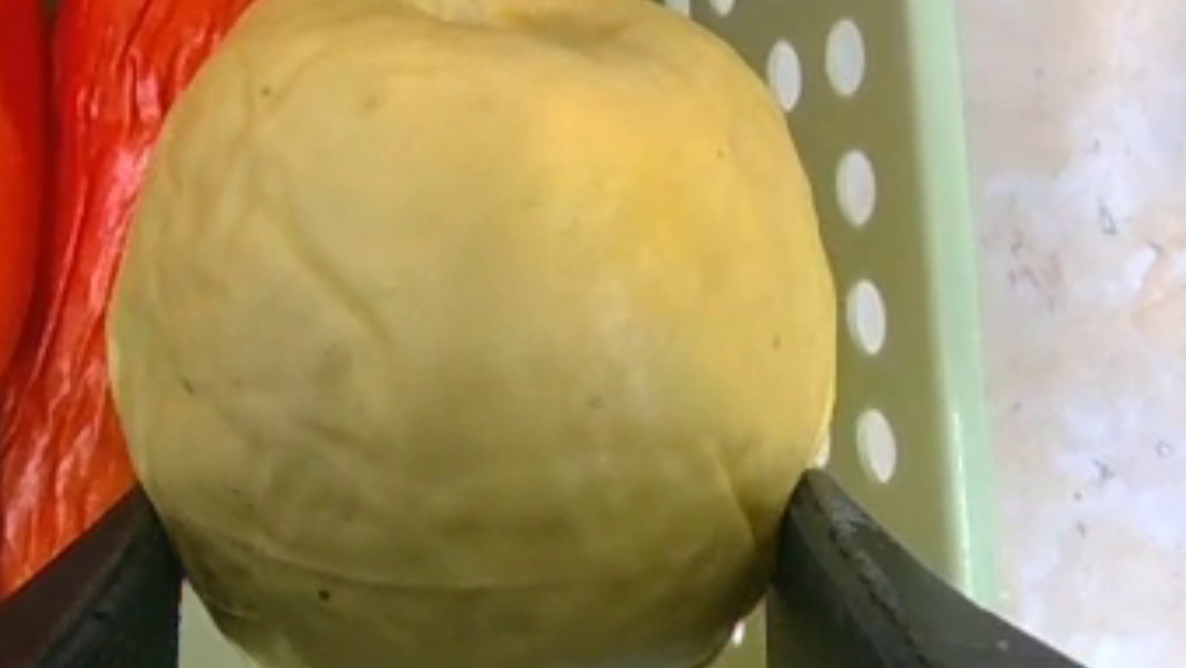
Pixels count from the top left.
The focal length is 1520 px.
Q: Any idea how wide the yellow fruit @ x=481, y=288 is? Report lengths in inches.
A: Around 2.4 in.
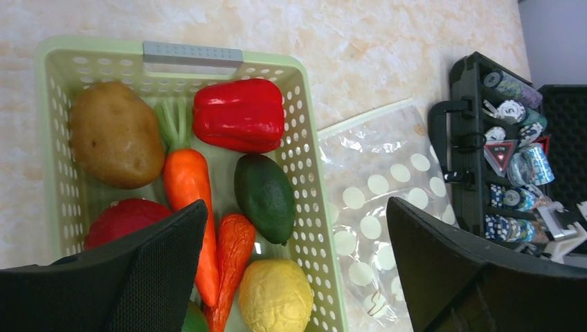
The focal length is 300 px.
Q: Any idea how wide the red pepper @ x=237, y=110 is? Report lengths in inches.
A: Around 3.2 in.
